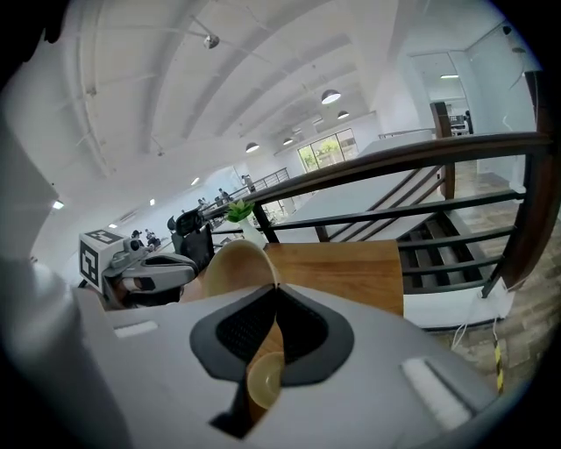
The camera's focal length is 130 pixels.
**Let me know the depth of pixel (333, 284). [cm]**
36.6 cm

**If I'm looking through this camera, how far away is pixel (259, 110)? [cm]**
413.5 cm

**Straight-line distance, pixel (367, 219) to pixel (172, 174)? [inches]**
237.8 in

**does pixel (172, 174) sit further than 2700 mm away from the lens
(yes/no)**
yes

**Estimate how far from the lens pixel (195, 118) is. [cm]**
320.6 cm

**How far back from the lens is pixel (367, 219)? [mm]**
503 mm

